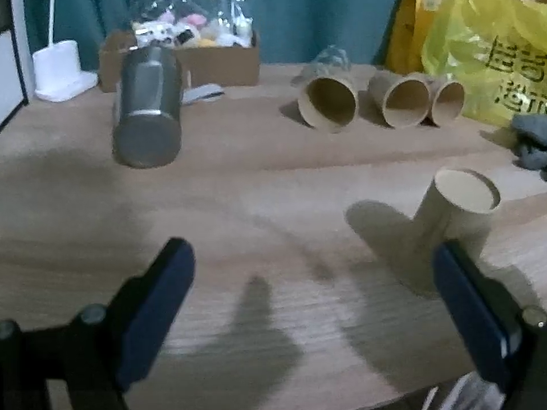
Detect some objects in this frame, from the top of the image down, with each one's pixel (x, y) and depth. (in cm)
- clear plastic bag: [333, 61]; 51.9 cm
- cardboard box: [235, 65]; 52.1 cm
- brown cardboard tube: [447, 96]; 49.6 cm
- brown cardboard tube: [402, 101]; 49.6 cm
- brown cardboard tube: [328, 103]; 46.4 cm
- dark gray bottle: [146, 132]; 31.2 cm
- brown cardboard tube: [459, 206]; 20.8 cm

